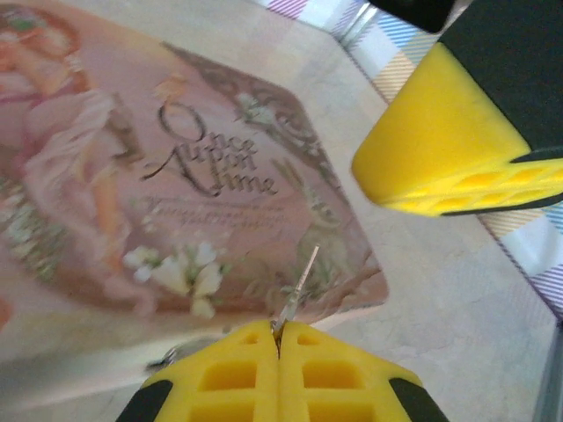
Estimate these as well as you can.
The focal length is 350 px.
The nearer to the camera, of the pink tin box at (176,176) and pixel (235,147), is the pink tin box at (176,176).
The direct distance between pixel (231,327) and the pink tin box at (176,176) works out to 7.0 centimeters.
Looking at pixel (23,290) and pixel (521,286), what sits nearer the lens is pixel (23,290).
